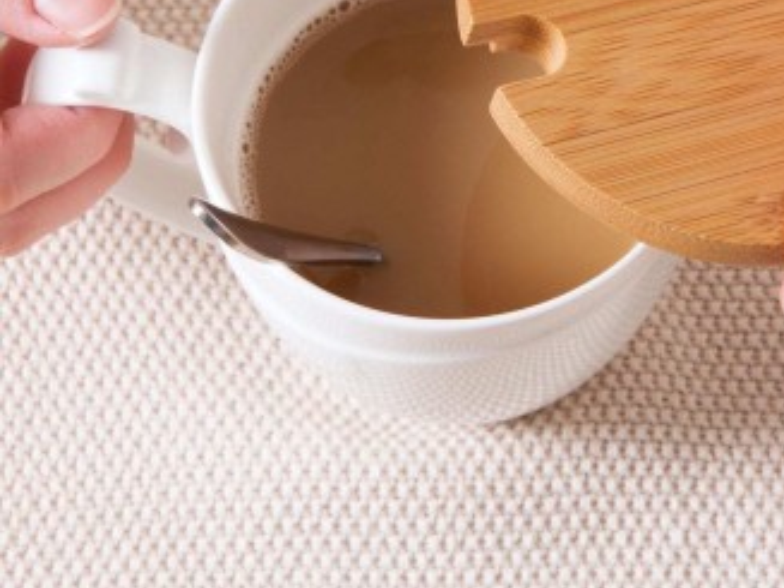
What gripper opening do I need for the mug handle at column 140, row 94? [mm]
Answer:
33
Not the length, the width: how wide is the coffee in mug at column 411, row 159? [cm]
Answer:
7.4
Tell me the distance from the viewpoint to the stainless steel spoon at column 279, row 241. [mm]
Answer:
506
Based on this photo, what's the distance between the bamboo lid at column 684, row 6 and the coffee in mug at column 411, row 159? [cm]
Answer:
8.6
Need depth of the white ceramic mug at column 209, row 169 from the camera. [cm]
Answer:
50.1
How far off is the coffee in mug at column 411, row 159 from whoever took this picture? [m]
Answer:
0.550
